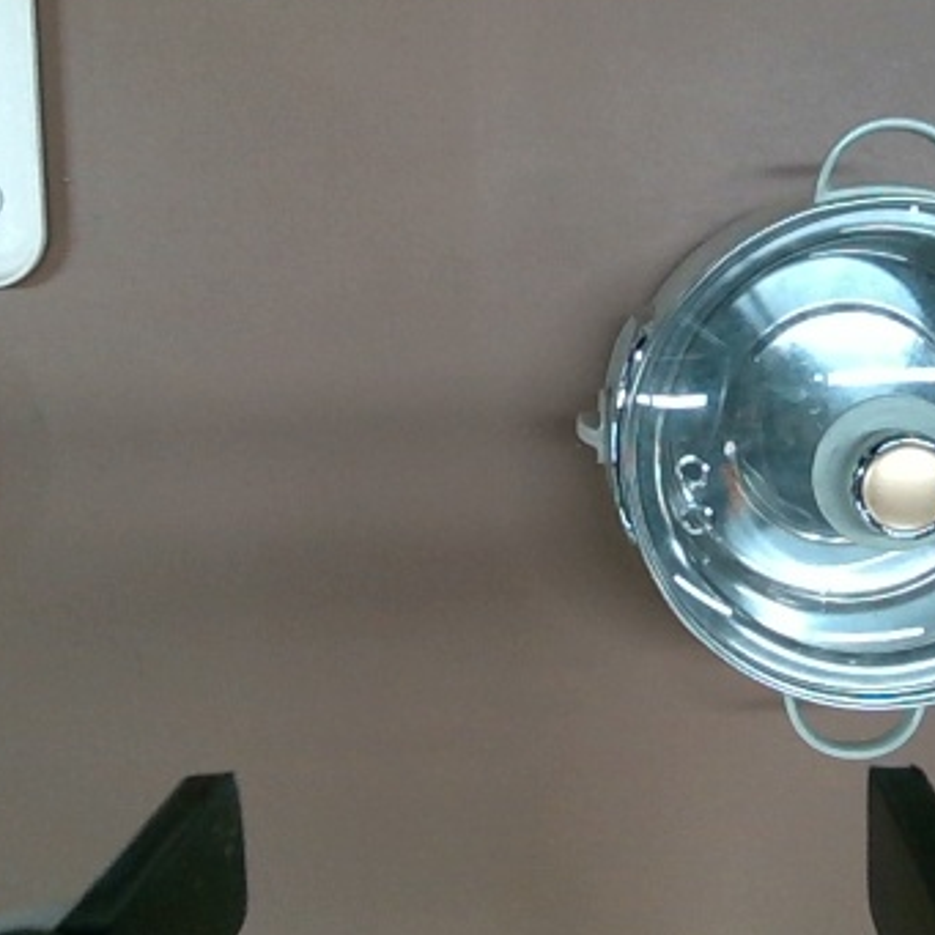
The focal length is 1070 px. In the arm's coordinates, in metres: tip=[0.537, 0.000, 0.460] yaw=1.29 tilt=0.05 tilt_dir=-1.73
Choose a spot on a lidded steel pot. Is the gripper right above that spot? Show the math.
Lidded steel pot: at (889, 459)
Where the gripper would land: (634, 440)
Gap right in the image ≈ 0.108 m
Gap up in the image ≈ 0.001 m
Image right, in the arm's axes = (cos(yaw), sin(yaw)) = (cos(1.29), sin(1.29)) = (0.277, 0.961)
Image up, in the arm's axes = (-sin(yaw), cos(yaw)) = (-0.961, 0.277)
Move = gap right * image right + gap up * image up = 0.108 * (0.277, 0.961) + 0.001 * (-0.961, 0.277) = (0.029, 0.104) m
Target = tip + move = (0.537, 0.000) + (0.029, 0.104) = (0.566, 0.104) m
Distance to move = sqrt(0.029^2 + 0.104^2) = 0.108 m
Lined up (within 0.02 m)? 0.108 >= 0.02, so no
